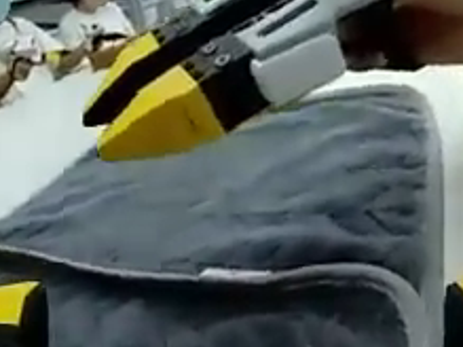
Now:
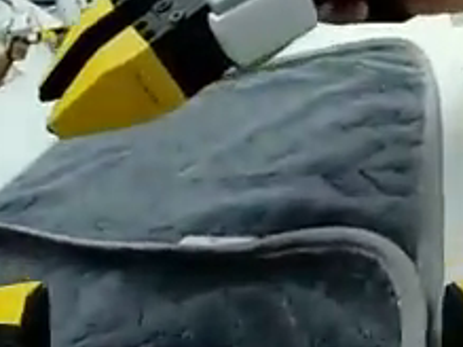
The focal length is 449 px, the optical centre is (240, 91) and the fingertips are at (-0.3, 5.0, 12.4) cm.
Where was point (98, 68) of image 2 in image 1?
[149, 101]
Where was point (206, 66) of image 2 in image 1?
[245, 106]
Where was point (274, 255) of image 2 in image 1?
[292, 288]
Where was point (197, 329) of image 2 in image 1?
out of view
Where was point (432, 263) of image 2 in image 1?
[434, 292]
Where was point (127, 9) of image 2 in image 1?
[173, 49]
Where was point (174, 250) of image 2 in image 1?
[195, 281]
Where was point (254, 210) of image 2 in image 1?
[267, 246]
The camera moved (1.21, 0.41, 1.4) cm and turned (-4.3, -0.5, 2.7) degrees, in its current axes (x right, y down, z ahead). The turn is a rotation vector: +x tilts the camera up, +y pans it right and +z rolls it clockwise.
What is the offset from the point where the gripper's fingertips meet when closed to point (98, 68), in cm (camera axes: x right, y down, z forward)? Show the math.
In image 1: (149, 101)
Lens distortion: too large to triangulate
Estimated depth: about 14.1 cm
Right of the camera = (x - centre x) * depth / focal length = (98 - 240) * 14.1 / 449 = -4.5 cm
Down from the camera = (y - centre y) * depth / focal length = (68 - 91) * 14.1 / 449 = -0.7 cm
From the fingertips = (right, down, depth) - fingertips = (-4.5, -0.7, 14.1) - (-0.3, 5.0, 12.4) = (-4.2, -5.7, 1.7) cm
Would the fingertips close on that exact spot? no
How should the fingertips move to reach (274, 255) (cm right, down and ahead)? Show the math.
In image 1: (292, 288)
Lens distortion: too large to triangulate
Estimated depth: about 14.1 cm
Right of the camera: about 1.1 cm
Down from the camera: about 5.4 cm
From the fingertips = (right, down, depth) - fingertips = (1.1, 5.4, 14.1) - (-0.3, 5.0, 12.4) = (1.4, 0.4, 1.7) cm
Would the fingertips close on that exact spot? no
